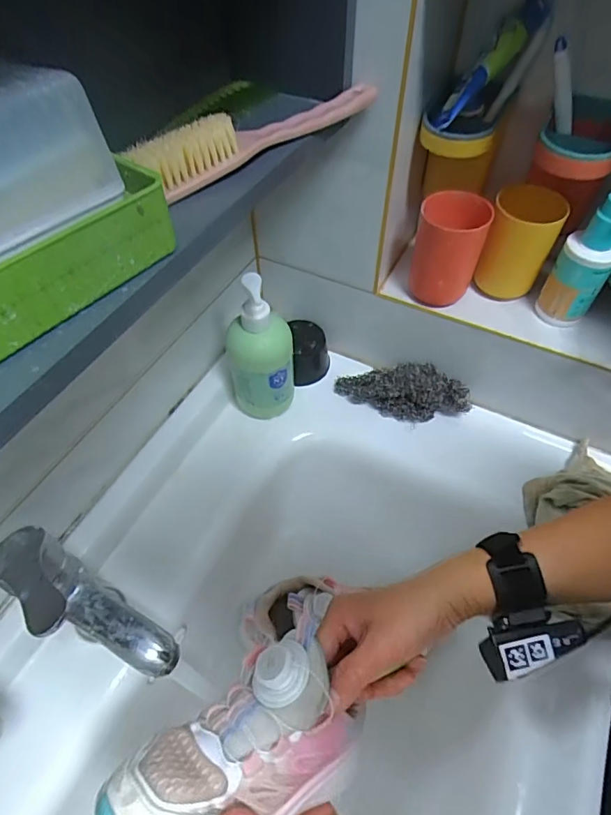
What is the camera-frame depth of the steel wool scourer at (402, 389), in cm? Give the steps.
Edges: (334, 386), (470, 406)
Real span across the view ≈ 17.0 cm
Span in pixels = √((470 − 334)² + (406 − 386)²) = 137 px
Focal length ≈ 470 px
Distance = focal length × real span ÷ span in pixels = 470 × 17.0 ÷ 137 = 58.3 cm
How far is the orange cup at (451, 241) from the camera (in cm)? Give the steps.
Edges: (461, 191), (439, 307)
Real span across the view ≈ 12.5 cm
Span in pixels = √((461 − 439)² + (307 − 191)²) = 118 px
Distance = focal length × real span ÷ span in pixels = 470 × 12.5 ÷ 118 = 49.8 cm
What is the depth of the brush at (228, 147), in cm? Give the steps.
Edges: (162, 191), (376, 87)
Real span across the view ≈ 16.9 cm
Span in pixels = √((376 − 162)² + (191 − 87)²) = 238 px
Distance = focal length × real span ÷ span in pixels = 470 × 16.9 ÷ 238 = 33.4 cm
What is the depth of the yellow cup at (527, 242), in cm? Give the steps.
Edges: (542, 186), (486, 297)
Real span across the view ≈ 13.2 cm
Span in pixels = √((542 − 486)² + (297 − 186)²) = 124 px
Distance = focal length × real span ÷ span in pixels = 470 × 13.2 ÷ 124 = 50.0 cm
